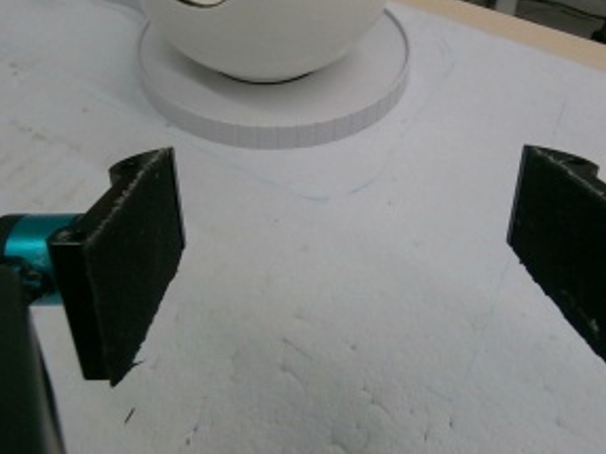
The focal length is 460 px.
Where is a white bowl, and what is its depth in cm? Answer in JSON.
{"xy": [264, 11], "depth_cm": 19.2}
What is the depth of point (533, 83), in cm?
28.8
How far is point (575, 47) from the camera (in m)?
0.327
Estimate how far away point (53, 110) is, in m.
0.253
